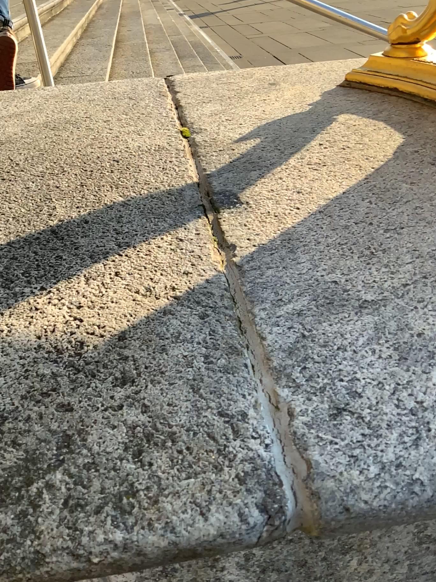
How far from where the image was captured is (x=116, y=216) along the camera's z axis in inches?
26.7

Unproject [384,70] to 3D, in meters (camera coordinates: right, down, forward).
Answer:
(0.38, -0.50, 1.14)

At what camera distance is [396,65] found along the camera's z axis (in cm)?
113

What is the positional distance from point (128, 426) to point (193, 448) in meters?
0.06

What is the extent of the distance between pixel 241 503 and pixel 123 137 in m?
0.78

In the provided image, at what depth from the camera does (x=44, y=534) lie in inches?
13.1

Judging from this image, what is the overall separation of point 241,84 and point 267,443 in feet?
3.70

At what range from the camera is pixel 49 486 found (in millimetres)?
358

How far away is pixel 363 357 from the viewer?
0.44 meters

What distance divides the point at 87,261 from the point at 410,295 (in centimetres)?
36

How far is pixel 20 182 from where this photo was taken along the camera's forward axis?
0.79m

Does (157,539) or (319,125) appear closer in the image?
(157,539)

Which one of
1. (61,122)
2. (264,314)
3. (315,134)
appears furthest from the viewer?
(61,122)

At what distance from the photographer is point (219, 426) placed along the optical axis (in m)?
0.39

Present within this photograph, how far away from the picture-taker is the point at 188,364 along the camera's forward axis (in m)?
0.45

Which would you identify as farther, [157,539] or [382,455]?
[382,455]

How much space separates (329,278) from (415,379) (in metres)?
0.15

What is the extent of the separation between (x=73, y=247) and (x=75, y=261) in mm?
35

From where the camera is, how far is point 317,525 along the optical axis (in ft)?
1.14

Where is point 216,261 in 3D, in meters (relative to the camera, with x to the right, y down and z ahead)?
(0.00, -0.03, 0.58)

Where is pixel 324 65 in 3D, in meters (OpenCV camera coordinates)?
(0.31, -0.65, 1.46)

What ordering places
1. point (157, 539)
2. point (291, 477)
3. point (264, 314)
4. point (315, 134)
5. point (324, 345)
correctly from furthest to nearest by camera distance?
point (315, 134)
point (264, 314)
point (324, 345)
point (291, 477)
point (157, 539)

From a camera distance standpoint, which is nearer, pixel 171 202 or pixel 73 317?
pixel 73 317
